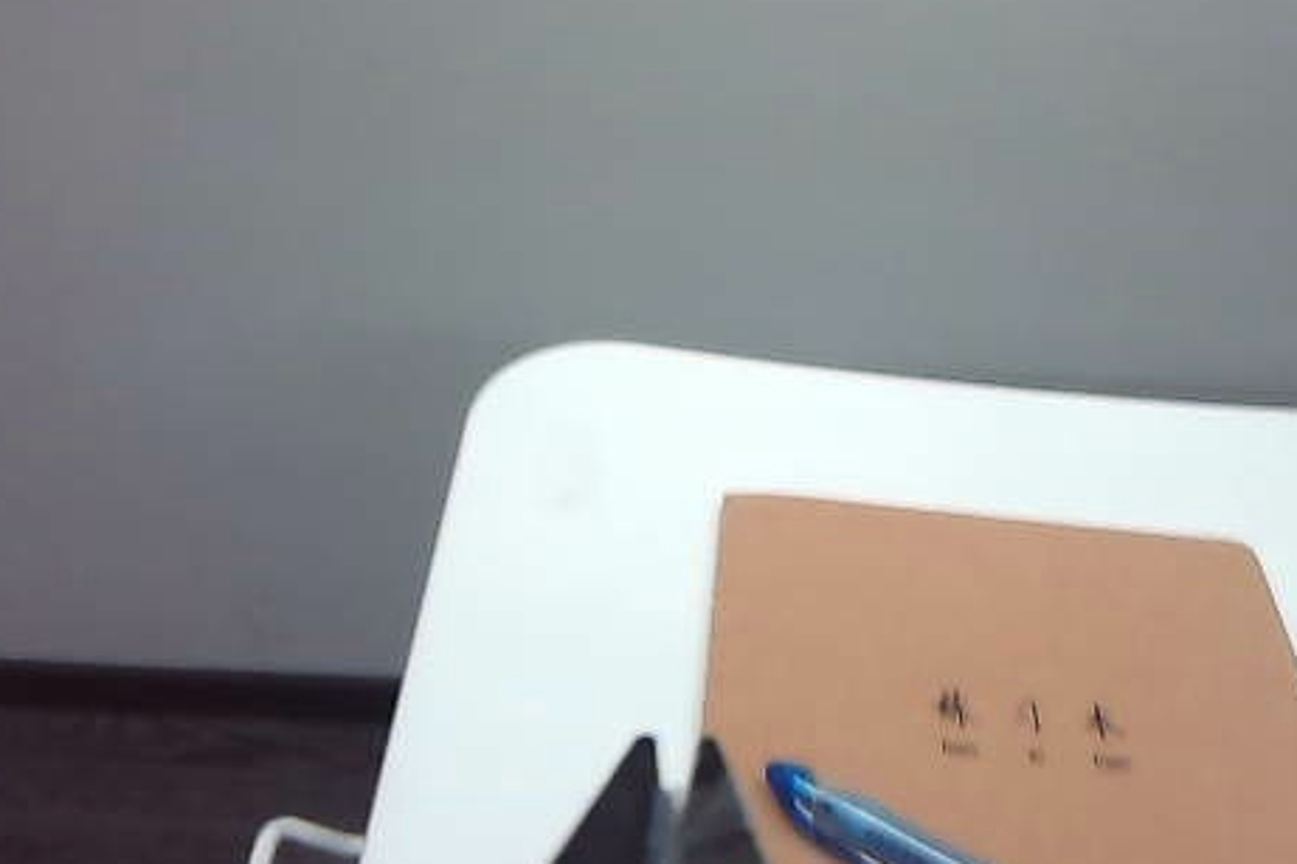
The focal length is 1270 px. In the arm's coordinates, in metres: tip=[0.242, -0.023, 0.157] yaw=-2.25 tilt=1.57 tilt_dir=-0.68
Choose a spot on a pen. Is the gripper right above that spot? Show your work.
Pen: at (862, 834)
Where the gripper would land: below the image
Gap right in the image ≈ 0.035 m
Gap up in the image ≈ 0.149 m
Image right, in the arm's axes = (cos(yaw), sin(yaw)) = (cos(-2.25), sin(-2.25)) = (-0.628, -0.778)
Image up, in the arm's axes = (-sin(yaw), cos(yaw)) = (0.778, -0.628)
Move = gap right · image right + gap up · image up = 0.035 · (-0.628, -0.778) + 0.149 · (0.778, -0.628) = (0.094, -0.121) m
New position = tip + move = (0.242, -0.023) + (0.094, -0.121) = (0.336, -0.144) m
Length of the move = √(0.094² + (-0.121)²) = 0.153 m
Lined up (within 0.02 m)? 0.153 ≥ 0.02, so no
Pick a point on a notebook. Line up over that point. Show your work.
Notebook: at (1081, 702)
Where the gripper would land: below the image
Gap right in the image ≈ 0.100 m
Gap up in the image ≈ 0.201 m
Image right, in the arm's axes = (cos(yaw), sin(yaw)) = (cos(-2.25), sin(-2.25)) = (-0.628, -0.778)
Image up, in the arm's axes = (-sin(yaw), cos(yaw)) = (0.778, -0.628)
Move = gap right · image right + gap up · image up = 0.100 · (-0.628, -0.778) + 0.201 · (0.778, -0.628) = (0.094, -0.204) m
New position = tip + move = (0.242, -0.023) + (0.094, -0.204) = (0.336, -0.227) m
Length of the move = √(0.094² + (-0.204)²) = 0.225 m
Lined up before the move (within 0.02 m)? 0.225 ≥ 0.02, so no
